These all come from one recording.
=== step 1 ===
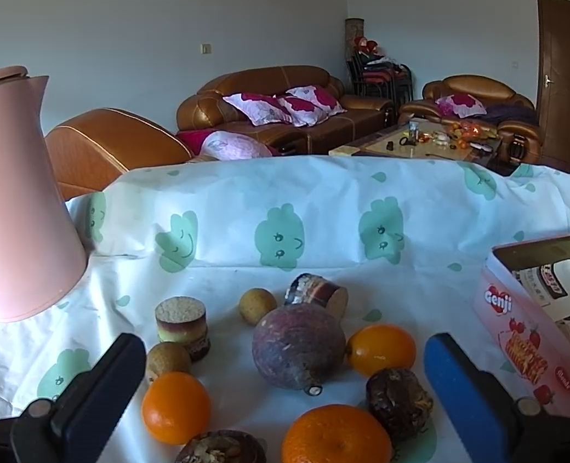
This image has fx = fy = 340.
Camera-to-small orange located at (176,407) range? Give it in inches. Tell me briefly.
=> About 5.5 inches.
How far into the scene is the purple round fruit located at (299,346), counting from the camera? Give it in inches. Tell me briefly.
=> Somewhere near 6.2 inches.
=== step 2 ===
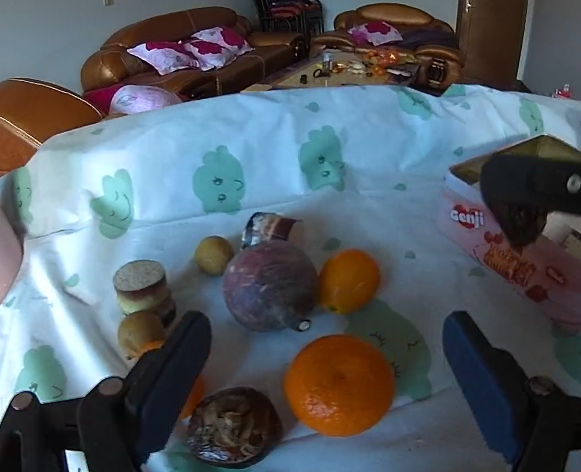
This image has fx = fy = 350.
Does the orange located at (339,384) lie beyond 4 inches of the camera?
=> yes
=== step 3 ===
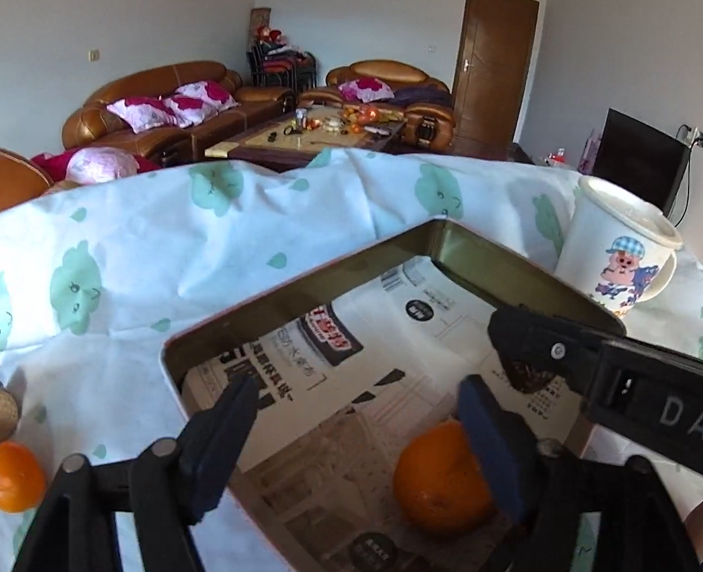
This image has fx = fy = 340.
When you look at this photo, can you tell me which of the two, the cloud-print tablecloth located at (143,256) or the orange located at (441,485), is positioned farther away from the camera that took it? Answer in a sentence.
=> My answer is the cloud-print tablecloth.
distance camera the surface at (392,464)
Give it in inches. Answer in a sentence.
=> It's about 5.3 inches away.
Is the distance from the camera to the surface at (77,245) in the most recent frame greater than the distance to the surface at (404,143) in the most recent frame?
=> no
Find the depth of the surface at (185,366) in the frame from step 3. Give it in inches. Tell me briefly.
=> Close to 5.6 inches.
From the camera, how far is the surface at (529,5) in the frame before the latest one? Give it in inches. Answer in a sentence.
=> I'd estimate 107.8 inches.
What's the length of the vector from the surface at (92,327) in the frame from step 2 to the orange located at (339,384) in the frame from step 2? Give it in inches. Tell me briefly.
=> Looks like 5.9 inches.
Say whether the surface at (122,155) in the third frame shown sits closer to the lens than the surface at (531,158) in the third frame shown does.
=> yes
